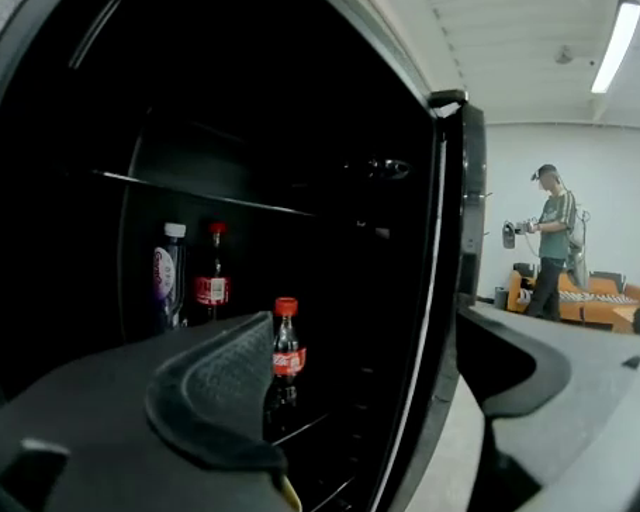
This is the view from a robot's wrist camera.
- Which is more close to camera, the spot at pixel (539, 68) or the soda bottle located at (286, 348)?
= soda bottle located at (286, 348)
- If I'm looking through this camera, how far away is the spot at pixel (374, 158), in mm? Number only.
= 230
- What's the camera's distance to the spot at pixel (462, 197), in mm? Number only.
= 203
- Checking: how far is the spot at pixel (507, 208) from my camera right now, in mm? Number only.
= 2125
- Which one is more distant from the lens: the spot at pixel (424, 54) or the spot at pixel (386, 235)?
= spot at pixel (424, 54)
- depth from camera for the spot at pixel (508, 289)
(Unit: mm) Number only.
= 2081
